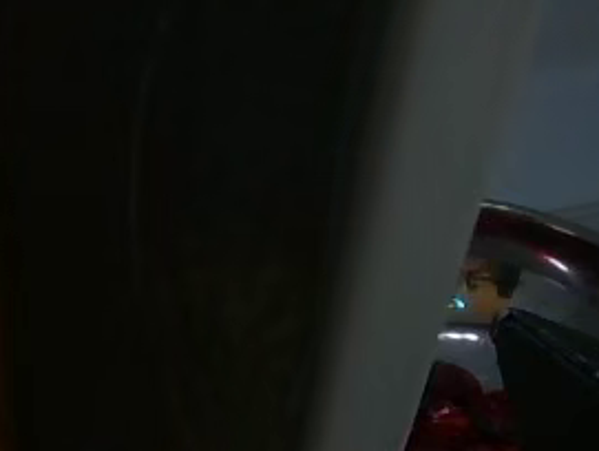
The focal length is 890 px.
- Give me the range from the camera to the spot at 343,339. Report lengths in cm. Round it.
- 7cm
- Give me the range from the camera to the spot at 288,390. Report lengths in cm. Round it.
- 7cm
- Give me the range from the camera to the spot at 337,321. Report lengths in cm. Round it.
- 7cm
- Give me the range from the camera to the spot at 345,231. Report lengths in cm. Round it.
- 7cm
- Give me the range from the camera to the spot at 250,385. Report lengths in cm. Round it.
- 8cm
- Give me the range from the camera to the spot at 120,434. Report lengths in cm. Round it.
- 8cm
